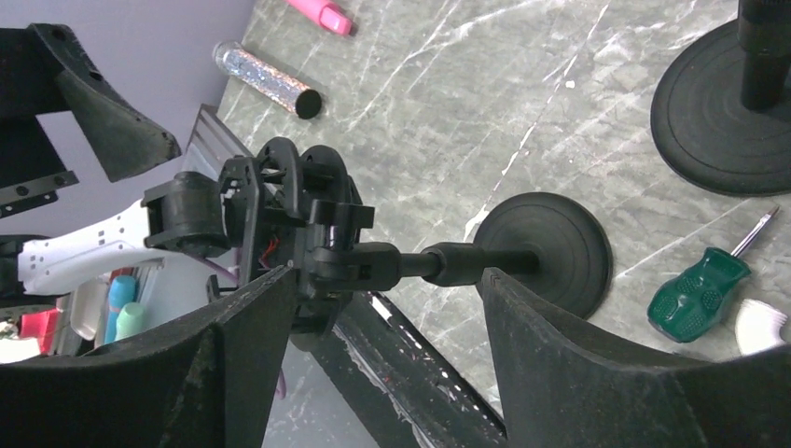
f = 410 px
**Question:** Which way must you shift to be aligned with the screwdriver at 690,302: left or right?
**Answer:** Right, as far as I can tell.

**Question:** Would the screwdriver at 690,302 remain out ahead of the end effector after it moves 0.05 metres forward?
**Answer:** No.

